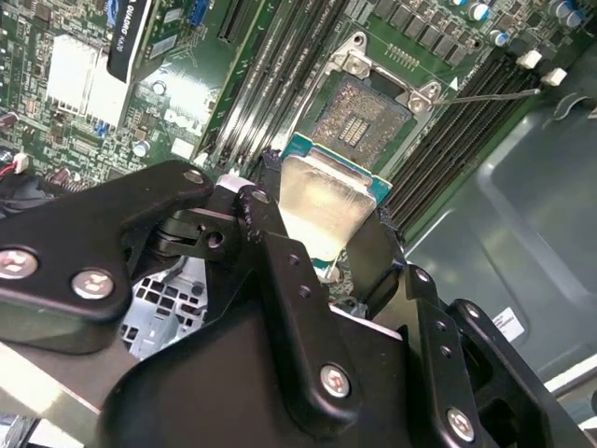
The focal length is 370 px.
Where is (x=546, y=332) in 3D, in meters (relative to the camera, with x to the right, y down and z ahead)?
(0.116, 0.051, 0.170)

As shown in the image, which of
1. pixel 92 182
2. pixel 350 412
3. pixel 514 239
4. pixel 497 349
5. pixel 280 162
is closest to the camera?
pixel 350 412

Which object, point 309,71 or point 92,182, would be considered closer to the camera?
point 309,71

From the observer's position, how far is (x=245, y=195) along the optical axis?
0.111 meters

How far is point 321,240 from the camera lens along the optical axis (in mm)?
158

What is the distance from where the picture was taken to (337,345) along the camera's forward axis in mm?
69

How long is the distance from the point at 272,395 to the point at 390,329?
0.140ft

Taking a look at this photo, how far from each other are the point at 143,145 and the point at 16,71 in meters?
0.084

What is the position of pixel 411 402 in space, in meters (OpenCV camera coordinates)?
(0.023, 0.036, 0.073)

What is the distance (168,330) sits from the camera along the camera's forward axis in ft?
0.993

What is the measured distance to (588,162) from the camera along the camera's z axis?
190mm

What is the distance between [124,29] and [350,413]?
163 millimetres

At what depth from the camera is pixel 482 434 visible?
0.068 meters

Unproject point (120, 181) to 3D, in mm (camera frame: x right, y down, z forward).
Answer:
(-41, -10, 86)

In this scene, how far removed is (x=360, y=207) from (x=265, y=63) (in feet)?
0.398

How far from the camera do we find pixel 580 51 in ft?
0.704

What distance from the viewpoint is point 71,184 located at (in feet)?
0.886

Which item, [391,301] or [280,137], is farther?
[280,137]

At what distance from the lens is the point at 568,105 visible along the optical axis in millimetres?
210

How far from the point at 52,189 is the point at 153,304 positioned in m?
0.119

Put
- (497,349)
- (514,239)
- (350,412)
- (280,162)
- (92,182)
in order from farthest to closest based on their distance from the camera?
(92,182), (514,239), (280,162), (497,349), (350,412)

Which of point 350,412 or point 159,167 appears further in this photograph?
point 159,167

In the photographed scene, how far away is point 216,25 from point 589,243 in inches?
8.77
